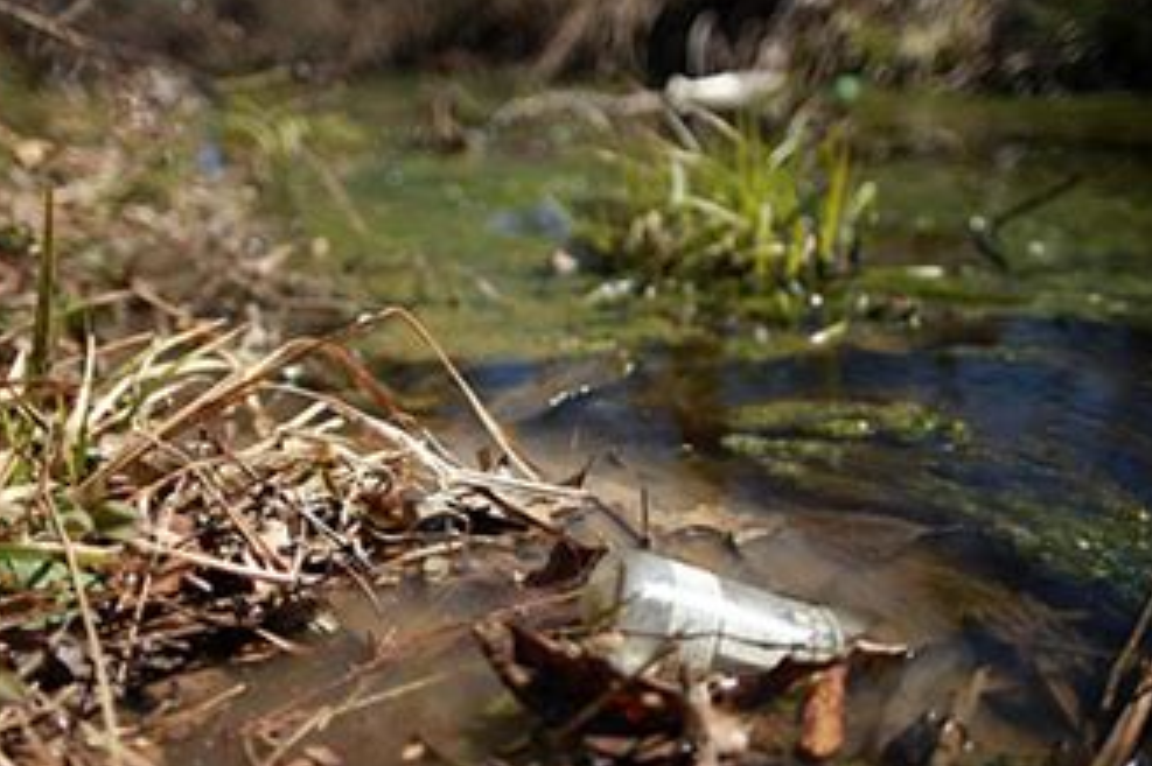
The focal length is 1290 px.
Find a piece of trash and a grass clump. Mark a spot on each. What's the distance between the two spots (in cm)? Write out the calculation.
Piece of trash: pixel (709, 620), depth ≈ 65.9 cm
Grass clump: pixel (737, 208), depth ≈ 144.7 cm
Gap in the image plane ≈ 34.9 cm
Depth gap = 144.7 − 65.9 = 78.8 cm
Total distance = √(gap in the image plane² + depth gap²) = √(34.9² + 78.8²) = 86.2 cm
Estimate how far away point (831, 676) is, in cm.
64.8
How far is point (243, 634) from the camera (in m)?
0.70
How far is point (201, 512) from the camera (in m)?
0.74
